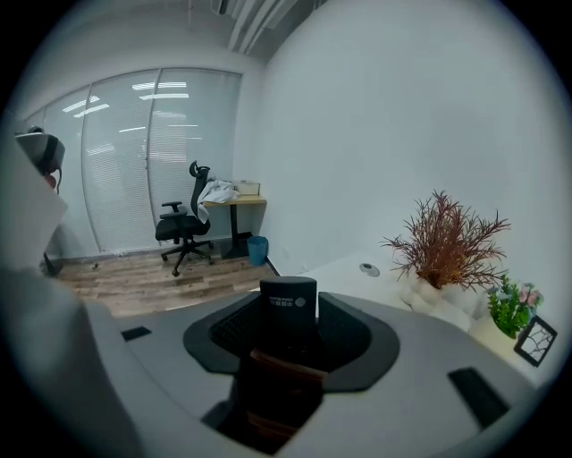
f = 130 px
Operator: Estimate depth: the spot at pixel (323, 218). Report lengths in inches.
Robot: Looks like 26.7 in.
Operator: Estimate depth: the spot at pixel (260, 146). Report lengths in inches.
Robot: Looks like 53.5 in.
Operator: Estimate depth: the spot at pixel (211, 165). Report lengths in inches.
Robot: Looks like 57.7 in.
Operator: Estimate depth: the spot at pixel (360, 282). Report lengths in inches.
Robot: Looks like 12.7 in.
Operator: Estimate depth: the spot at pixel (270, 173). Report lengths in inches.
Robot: Looks like 47.1 in.
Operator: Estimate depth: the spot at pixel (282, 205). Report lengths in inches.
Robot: Looks like 41.4 in.
